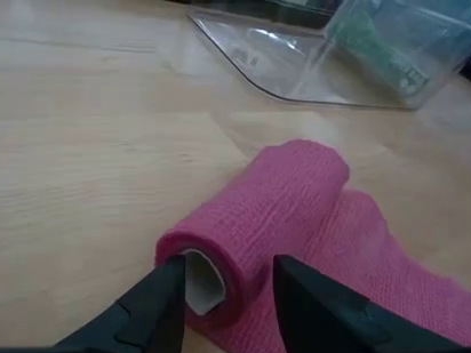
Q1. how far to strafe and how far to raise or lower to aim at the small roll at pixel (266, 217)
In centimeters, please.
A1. 1.5 centimeters to the right / 0.9 centimeters up

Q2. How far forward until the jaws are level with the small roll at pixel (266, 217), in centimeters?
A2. 2.2 centimeters

